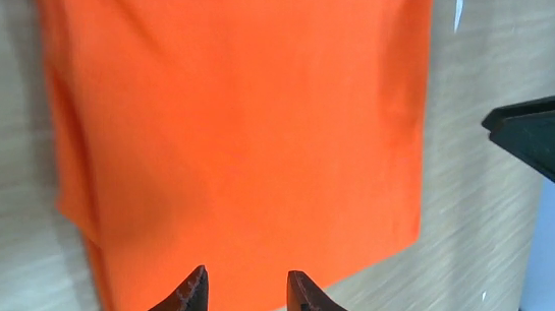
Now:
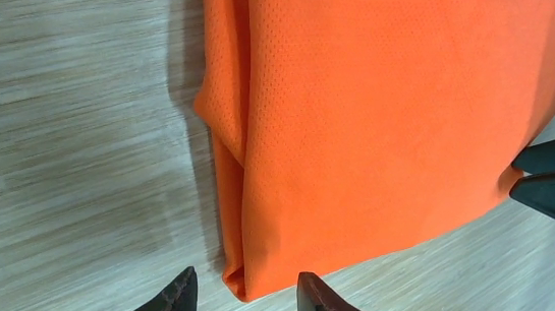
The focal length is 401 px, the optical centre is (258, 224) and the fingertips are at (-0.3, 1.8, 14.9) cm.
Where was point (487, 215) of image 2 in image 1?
[384, 272]
